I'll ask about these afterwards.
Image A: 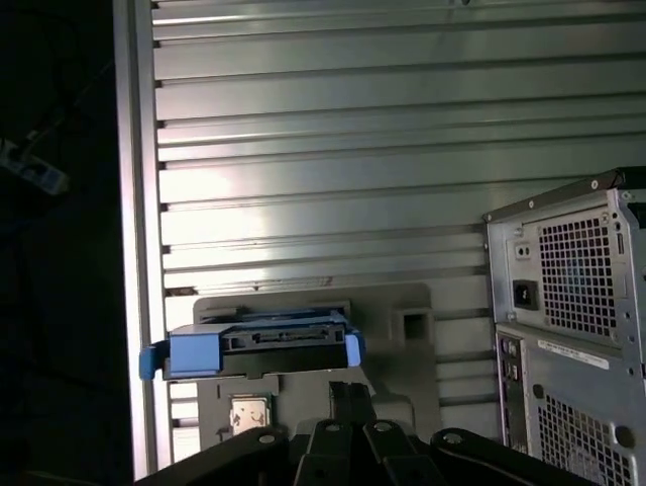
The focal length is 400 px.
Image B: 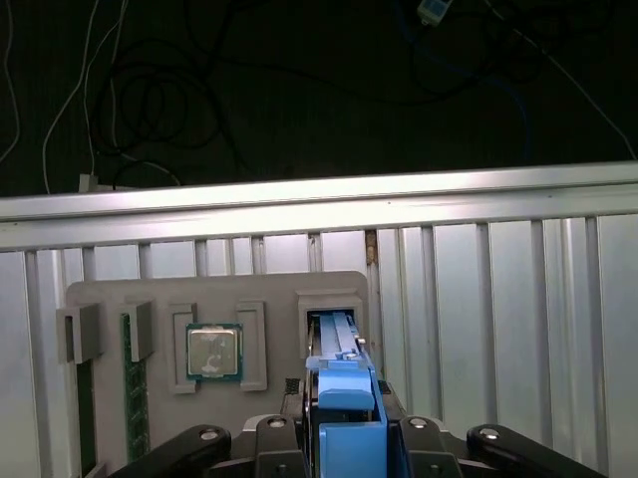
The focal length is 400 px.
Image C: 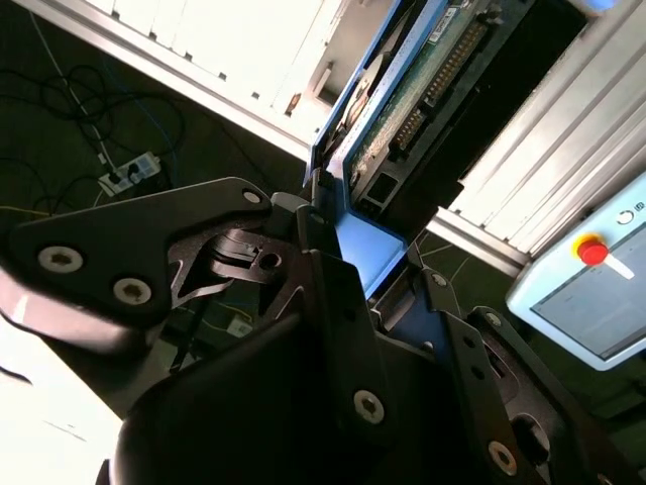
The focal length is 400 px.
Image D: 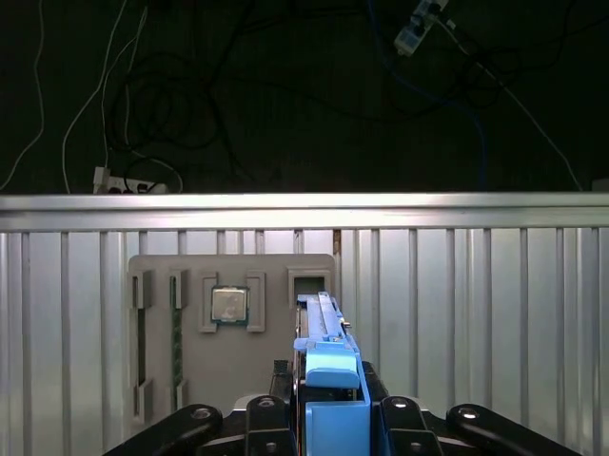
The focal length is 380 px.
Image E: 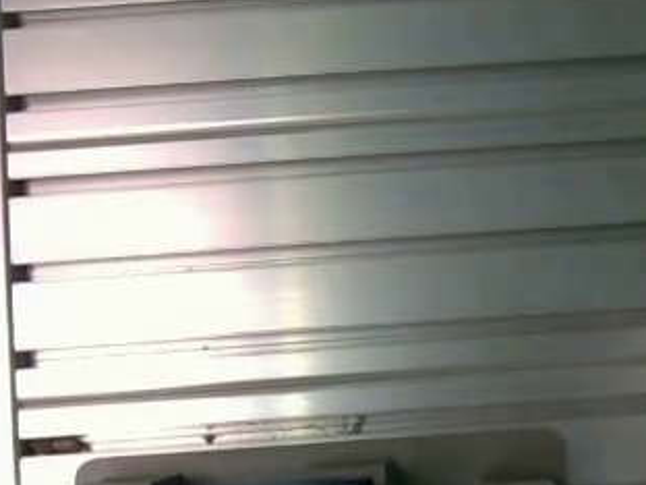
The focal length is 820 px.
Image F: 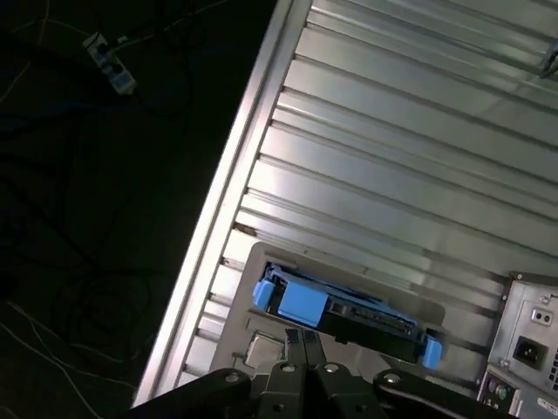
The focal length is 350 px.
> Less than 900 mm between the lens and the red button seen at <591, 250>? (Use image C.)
Yes
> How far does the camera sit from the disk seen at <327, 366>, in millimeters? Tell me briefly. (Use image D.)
Looks like 128 mm.
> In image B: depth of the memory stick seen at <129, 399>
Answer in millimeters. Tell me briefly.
It's about 243 mm away.
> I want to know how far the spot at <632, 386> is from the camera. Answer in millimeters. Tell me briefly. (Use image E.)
The spot at <632, 386> sits about 353 mm away.
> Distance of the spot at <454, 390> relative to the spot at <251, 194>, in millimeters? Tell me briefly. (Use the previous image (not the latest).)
It's about 130 mm.
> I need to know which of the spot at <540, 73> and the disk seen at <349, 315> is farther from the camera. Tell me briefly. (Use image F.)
The spot at <540, 73>, by depth.
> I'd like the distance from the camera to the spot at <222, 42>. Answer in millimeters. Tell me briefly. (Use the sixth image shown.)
1215 mm, roughly.
